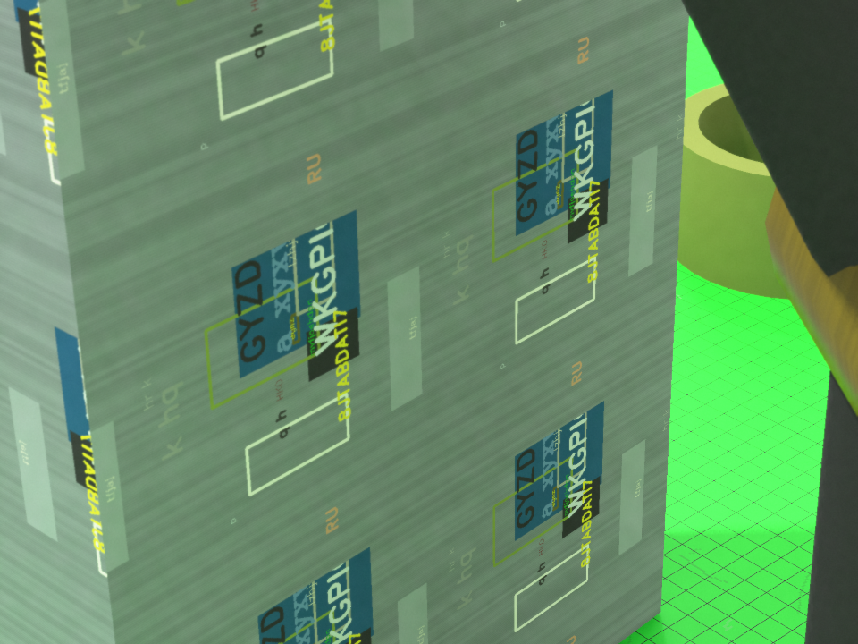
Query: Work out whether the spot at pixel column 582, row 395 or the spot at pixel column 791, row 75 is the more distant one.
Result: spot at pixel column 582, row 395
Query: i need the depth for the spot at pixel column 453, row 360
(Unit: inches) Leave out the unit.
Result: 17.7
Query: Compute the depth of the spot at pixel column 588, row 527 in camera coordinates. (Unit: inches) Leave out the unit.
Result: 20.3
Query: How much further away from here is the spot at pixel column 677, row 388 than the spot at pixel column 178, row 74? (Unit: inches) Leave out the unit.
Result: 12.2
